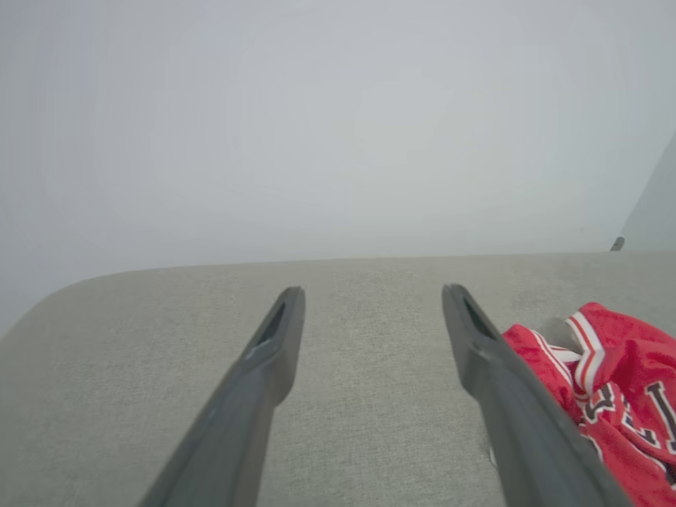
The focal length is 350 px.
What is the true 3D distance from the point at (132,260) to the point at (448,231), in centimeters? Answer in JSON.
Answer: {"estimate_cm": 53}
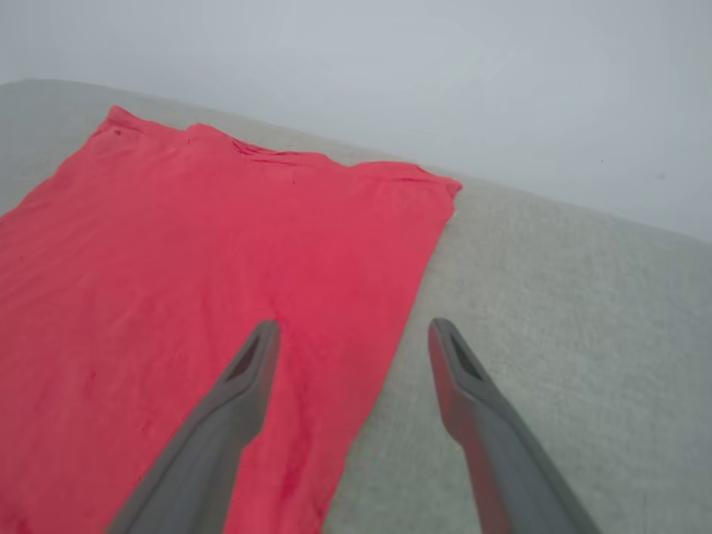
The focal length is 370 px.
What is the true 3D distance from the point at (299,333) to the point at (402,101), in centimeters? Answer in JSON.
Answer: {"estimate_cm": 33}
